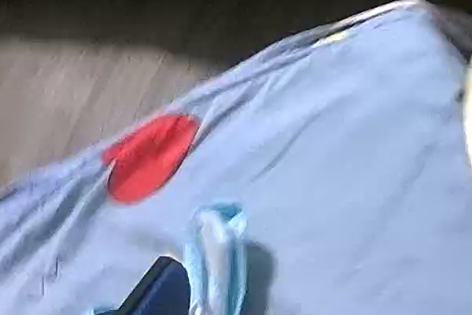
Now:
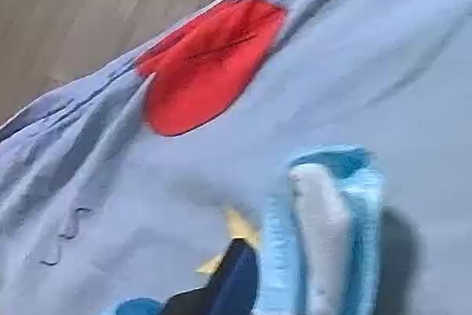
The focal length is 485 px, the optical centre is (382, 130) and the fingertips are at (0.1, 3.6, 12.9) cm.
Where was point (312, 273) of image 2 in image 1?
[210, 272]
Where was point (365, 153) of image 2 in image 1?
[239, 205]
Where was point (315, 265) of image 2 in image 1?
[211, 268]
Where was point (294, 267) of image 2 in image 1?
[200, 271]
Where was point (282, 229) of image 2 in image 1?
[193, 250]
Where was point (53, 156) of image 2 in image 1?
[41, 219]
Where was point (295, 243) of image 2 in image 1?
[200, 256]
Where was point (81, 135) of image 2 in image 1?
[61, 205]
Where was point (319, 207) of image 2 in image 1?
[211, 234]
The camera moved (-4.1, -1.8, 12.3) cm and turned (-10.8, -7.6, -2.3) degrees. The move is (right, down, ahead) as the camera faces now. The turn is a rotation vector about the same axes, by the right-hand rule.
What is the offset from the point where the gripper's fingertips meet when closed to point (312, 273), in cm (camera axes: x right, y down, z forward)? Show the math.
Match in image 1: (210, 272)
Lens distortion: too large to triangulate
Estimated depth: about 14.4 cm
Right of the camera: about -2.2 cm
Down from the camera: about 4.4 cm
From the fingertips = (right, down, depth) - fingertips = (-2.2, 4.4, 14.4) - (0.1, 3.6, 12.9) = (-2.3, 0.8, 1.5) cm
Between the fingers? maybe
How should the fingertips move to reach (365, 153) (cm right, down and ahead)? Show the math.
Match in image 1: (239, 205)
Lens distortion: too large to triangulate
Estimated depth: about 15.4 cm
Right of the camera = (x - centre x) * depth / focal length = (365 - 382) * 15.4 / 485 = -0.5 cm
Down from the camera = (y - centre y) * depth / focal length = (153 - 130) * 15.4 / 485 = 0.7 cm
From the fingertips = (right, down, depth) - fingertips = (-0.5, 0.7, 15.4) - (0.1, 3.6, 12.9) = (-0.6, -2.9, 2.5) cm
Between the fingers? no
